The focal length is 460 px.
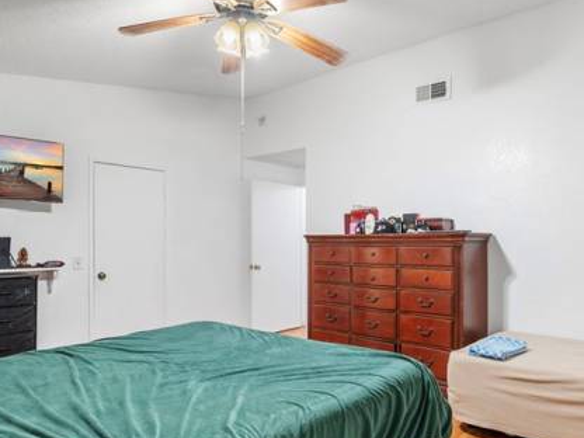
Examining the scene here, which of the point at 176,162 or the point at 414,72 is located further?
the point at 176,162

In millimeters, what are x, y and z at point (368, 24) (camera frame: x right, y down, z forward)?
(624, -1526, 3646)

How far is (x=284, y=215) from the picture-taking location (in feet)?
19.8

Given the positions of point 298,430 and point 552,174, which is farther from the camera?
point 552,174

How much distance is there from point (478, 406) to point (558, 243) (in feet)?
4.49

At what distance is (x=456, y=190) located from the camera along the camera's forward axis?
3811 millimetres

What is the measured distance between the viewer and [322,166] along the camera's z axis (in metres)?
4.90

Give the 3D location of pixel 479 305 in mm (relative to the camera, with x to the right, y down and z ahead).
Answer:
(1464, 672, 3395)

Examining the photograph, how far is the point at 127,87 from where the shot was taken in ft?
16.2

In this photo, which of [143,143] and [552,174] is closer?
[552,174]

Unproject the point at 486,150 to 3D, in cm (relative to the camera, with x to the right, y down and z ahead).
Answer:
(160, -55, 364)

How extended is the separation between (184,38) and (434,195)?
2.45m

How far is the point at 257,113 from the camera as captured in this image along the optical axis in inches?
220

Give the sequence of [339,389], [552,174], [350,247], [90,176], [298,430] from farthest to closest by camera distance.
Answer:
[90,176] > [350,247] > [552,174] > [339,389] > [298,430]

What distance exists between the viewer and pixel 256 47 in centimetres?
278

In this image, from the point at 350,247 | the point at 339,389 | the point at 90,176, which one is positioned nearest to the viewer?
the point at 339,389

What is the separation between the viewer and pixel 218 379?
1.80 meters

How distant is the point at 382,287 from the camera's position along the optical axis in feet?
12.1

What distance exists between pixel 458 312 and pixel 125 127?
12.3 feet

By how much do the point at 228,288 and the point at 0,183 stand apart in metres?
2.47

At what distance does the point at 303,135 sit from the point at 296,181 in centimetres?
125

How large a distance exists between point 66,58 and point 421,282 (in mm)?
3487

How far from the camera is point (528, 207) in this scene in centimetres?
339
